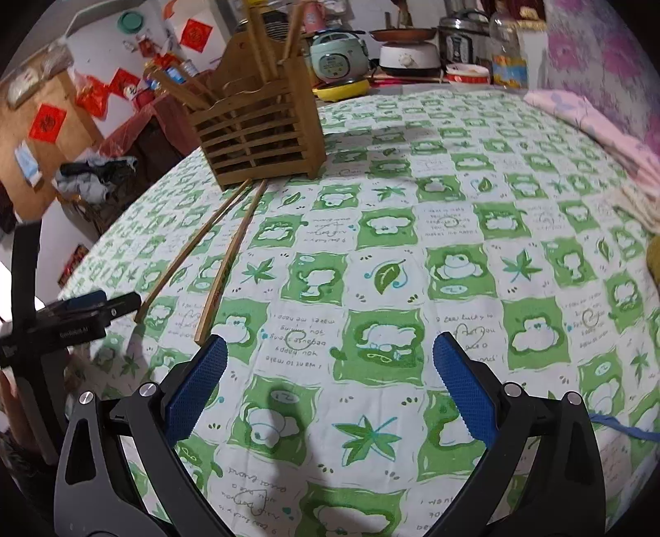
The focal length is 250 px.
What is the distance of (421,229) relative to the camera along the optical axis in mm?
176

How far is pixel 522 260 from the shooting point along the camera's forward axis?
0.14 metres

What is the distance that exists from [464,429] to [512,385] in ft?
0.14

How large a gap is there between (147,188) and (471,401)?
2.56 metres

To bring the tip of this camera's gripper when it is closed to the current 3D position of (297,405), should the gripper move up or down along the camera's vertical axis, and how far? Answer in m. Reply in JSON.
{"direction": "down", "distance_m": 0.034}

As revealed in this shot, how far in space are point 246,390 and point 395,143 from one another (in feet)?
1.00

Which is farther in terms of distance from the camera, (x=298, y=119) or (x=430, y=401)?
(x=298, y=119)

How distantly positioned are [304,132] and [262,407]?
0.807ft

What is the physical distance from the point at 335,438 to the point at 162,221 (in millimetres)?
352

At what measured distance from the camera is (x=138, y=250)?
270mm

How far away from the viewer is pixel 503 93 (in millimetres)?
413

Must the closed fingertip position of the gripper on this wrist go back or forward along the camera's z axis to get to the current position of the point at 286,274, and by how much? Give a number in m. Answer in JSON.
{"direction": "forward", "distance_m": 0.049}

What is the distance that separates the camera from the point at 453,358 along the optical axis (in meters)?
0.09

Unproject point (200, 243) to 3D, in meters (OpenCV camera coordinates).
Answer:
(-0.133, -0.021, 0.235)

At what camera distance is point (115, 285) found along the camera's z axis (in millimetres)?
229

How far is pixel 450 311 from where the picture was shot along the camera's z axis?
0.13 metres

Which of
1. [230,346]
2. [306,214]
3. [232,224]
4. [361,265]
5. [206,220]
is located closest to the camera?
[230,346]

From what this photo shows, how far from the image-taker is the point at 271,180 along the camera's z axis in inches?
11.58

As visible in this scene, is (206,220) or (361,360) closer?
(361,360)

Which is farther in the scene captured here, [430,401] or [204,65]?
[204,65]

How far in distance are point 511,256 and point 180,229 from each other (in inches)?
13.19

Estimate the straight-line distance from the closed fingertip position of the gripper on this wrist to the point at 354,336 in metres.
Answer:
0.01

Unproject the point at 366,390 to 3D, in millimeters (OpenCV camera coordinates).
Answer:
(17, 61, 111)

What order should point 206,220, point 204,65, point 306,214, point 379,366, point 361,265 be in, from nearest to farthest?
point 379,366 < point 361,265 < point 306,214 < point 206,220 < point 204,65

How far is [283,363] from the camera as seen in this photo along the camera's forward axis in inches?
5.17

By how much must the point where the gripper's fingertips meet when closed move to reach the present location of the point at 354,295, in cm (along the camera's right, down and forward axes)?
(1.3, -1.8, 2.3)

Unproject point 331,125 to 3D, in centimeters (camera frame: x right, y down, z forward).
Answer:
(0.2, -24.1, 39.7)
